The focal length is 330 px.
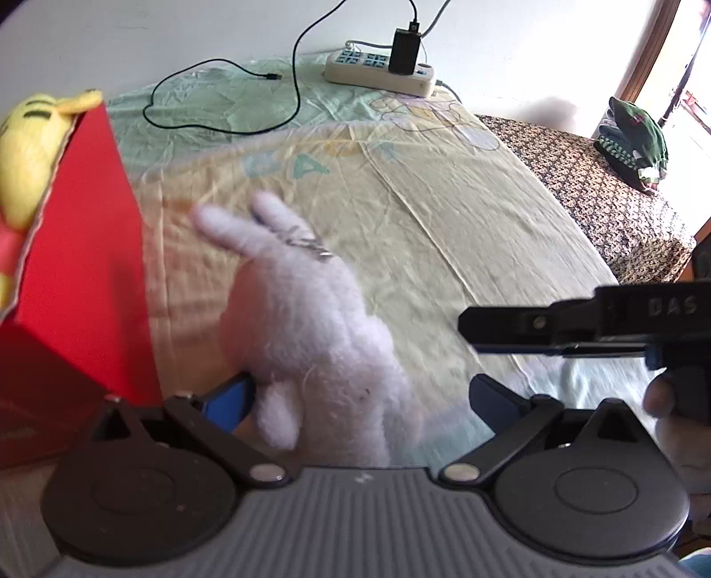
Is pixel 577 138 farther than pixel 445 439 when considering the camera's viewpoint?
Yes

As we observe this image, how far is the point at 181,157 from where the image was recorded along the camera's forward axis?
11.14 inches

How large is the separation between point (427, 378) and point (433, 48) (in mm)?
679

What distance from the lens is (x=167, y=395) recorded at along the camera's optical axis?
165mm

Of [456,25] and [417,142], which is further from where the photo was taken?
[456,25]

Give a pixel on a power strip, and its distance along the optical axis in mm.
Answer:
(378,74), 398 mm

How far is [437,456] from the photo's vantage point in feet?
0.557

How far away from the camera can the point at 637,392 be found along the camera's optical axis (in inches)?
8.11

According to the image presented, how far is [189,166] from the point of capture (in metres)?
0.273

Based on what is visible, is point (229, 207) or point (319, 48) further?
point (319, 48)

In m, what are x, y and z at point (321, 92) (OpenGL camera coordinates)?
(-0.062, 0.279, -0.392)

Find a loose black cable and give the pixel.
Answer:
[260, 131]

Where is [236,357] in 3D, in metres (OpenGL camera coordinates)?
(-0.053, -0.025, -0.126)

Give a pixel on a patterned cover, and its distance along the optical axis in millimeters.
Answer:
(578, 187), 601 millimeters

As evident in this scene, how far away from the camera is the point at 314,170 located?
11.46 inches

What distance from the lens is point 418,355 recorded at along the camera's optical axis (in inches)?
8.04

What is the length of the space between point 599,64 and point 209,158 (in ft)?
3.686

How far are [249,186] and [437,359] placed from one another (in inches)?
8.36

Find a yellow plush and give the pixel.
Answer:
(27,151)

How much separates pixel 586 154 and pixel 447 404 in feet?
3.006

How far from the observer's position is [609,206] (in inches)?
23.36

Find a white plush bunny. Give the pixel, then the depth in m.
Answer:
[320,338], 0.122 m

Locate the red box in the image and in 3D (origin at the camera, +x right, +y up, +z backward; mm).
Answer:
(85, 267), at (-125, 12, -107)
